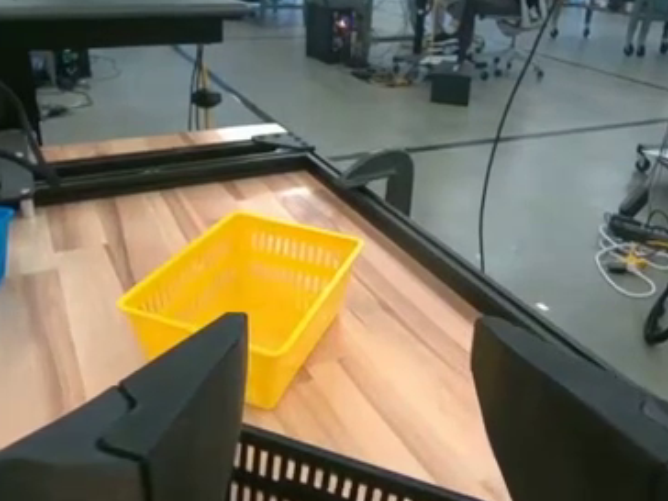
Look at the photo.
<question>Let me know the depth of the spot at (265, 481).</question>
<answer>The spot at (265, 481) sits about 28.7 cm away.</answer>
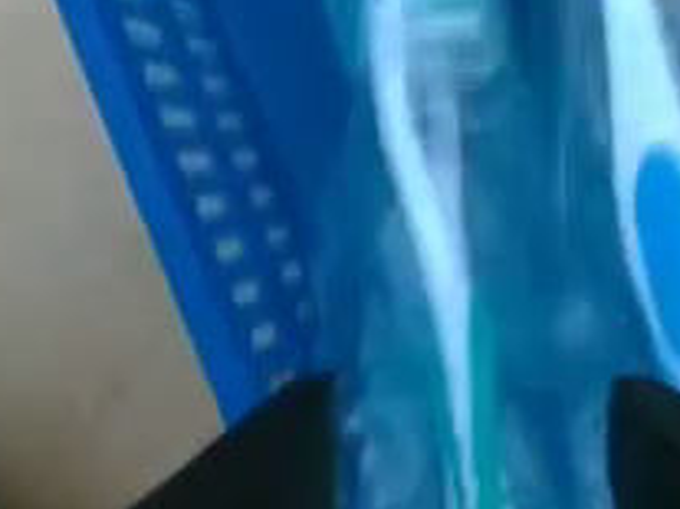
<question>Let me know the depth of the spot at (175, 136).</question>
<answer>The spot at (175, 136) sits about 15.7 cm away.</answer>
